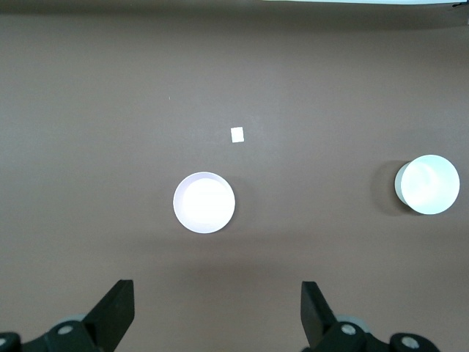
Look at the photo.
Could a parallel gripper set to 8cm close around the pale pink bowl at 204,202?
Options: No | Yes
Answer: No
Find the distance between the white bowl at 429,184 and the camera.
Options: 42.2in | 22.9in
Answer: 22.9in
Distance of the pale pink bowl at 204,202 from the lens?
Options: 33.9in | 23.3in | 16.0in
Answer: 23.3in
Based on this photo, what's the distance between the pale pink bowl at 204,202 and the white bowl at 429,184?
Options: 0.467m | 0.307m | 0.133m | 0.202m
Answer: 0.467m
